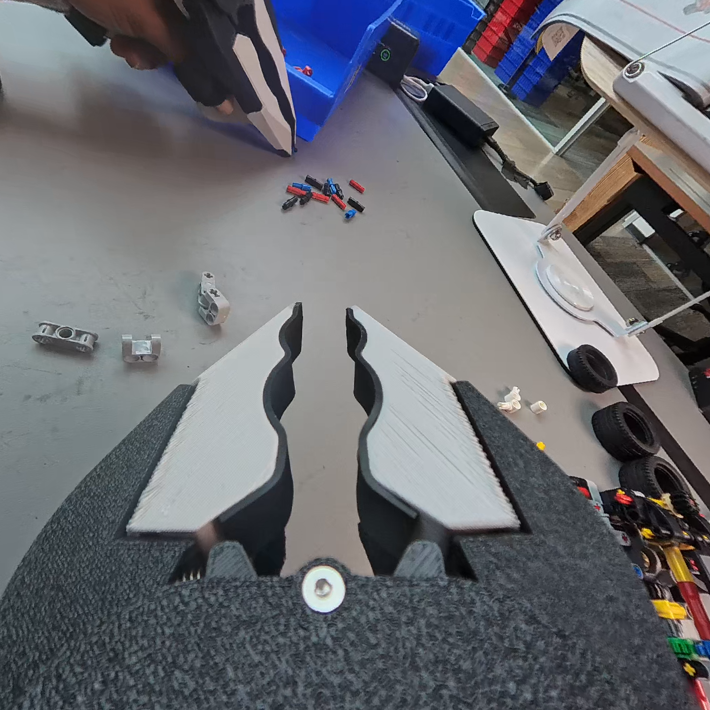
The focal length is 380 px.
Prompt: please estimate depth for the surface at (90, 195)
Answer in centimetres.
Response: 20.8

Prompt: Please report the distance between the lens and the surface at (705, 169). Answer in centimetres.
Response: 29.2

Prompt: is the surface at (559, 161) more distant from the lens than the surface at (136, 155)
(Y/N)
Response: Y

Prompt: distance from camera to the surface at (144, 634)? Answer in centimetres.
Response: 4.6

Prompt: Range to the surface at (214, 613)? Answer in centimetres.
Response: 4.9

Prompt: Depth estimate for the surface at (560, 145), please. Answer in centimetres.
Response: 353.2

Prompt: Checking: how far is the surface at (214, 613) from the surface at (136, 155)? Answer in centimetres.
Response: 28.7

